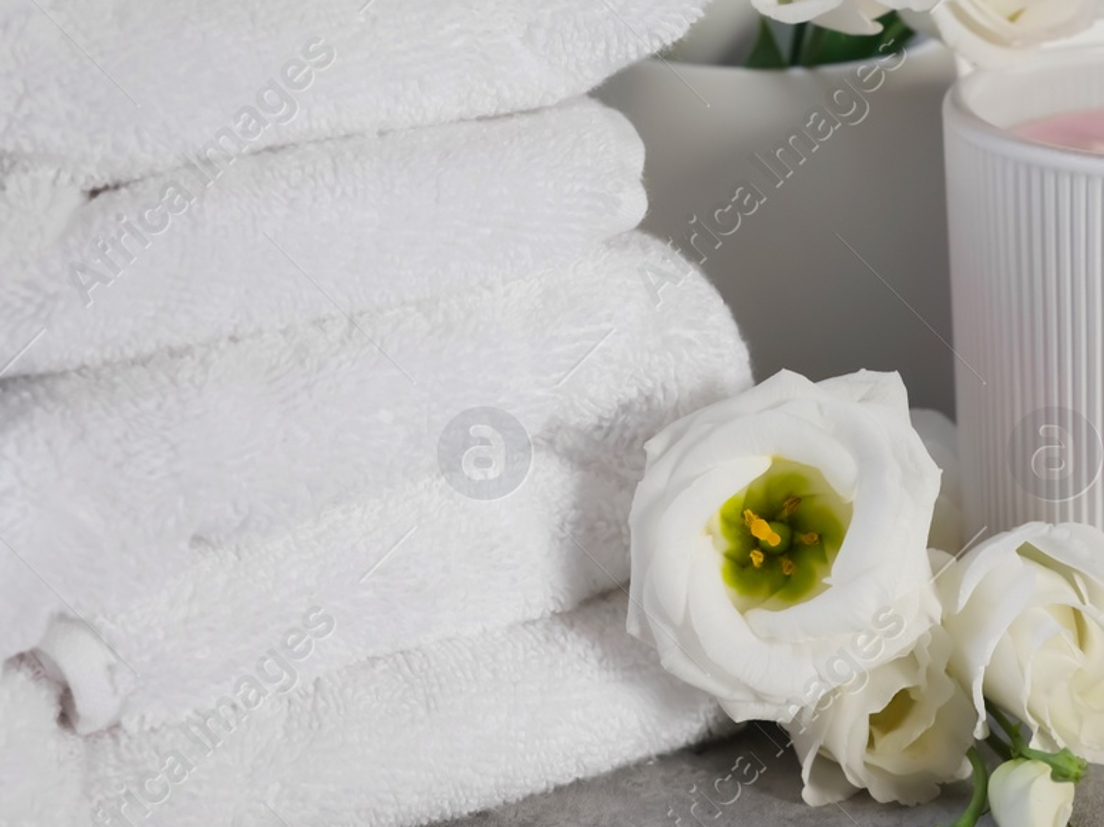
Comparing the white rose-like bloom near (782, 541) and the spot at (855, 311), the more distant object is the spot at (855, 311).
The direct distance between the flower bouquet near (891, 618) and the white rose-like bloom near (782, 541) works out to 2 centimetres.
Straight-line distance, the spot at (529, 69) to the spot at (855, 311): 10 centimetres.
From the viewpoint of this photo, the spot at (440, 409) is 48 centimetres away.
